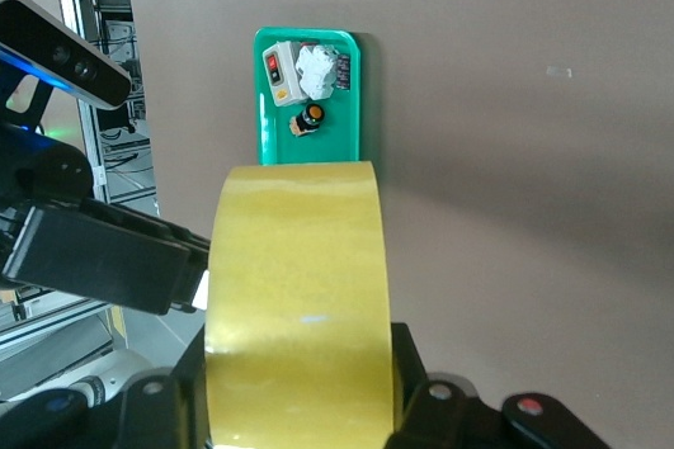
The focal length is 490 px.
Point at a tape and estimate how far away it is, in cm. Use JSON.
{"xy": [298, 327], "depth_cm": 15.2}
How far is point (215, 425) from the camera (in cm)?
15.2
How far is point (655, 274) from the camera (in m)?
0.510
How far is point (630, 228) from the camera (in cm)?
51.8
